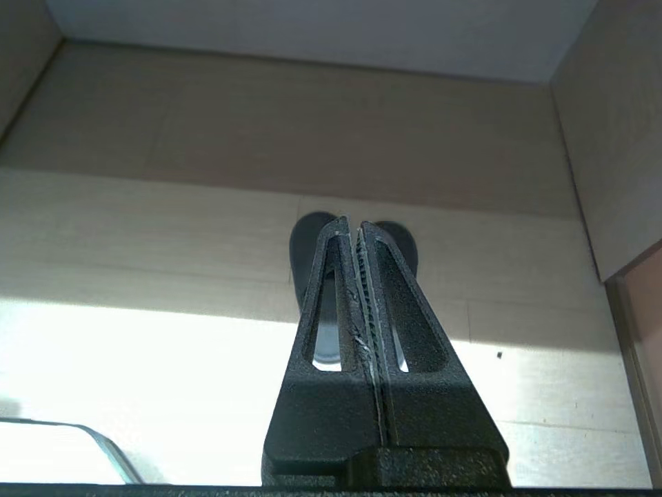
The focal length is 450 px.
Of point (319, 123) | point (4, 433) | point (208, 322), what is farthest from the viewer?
point (319, 123)

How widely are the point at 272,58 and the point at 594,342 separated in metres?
0.880

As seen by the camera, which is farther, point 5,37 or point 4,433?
point 5,37

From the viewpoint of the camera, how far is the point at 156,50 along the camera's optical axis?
40.50 inches

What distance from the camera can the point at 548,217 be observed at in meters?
0.865

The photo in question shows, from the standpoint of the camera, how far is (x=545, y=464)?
64.7cm

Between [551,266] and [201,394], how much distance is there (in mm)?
640

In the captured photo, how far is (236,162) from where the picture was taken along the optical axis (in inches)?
34.74

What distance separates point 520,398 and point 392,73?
740 mm

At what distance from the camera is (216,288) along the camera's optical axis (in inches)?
29.57

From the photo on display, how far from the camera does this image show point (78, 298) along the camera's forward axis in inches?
28.55

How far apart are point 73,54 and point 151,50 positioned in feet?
0.575

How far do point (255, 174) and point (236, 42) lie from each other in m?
0.360

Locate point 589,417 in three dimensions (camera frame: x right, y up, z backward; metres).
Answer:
(0.395, -0.259, -0.685)

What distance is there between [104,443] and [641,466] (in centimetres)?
72.5

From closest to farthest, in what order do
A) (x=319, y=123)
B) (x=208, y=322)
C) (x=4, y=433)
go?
(x=4, y=433) → (x=208, y=322) → (x=319, y=123)

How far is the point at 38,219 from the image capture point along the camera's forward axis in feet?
2.604

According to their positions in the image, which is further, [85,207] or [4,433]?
[85,207]

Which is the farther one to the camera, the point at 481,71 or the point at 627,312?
the point at 481,71

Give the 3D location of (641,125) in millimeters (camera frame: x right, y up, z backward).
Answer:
(501, 199, -726)

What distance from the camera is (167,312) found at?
2.378 feet

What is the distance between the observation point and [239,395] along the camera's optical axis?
0.668 meters

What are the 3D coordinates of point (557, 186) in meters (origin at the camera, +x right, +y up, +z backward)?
(0.454, 0.124, -0.902)
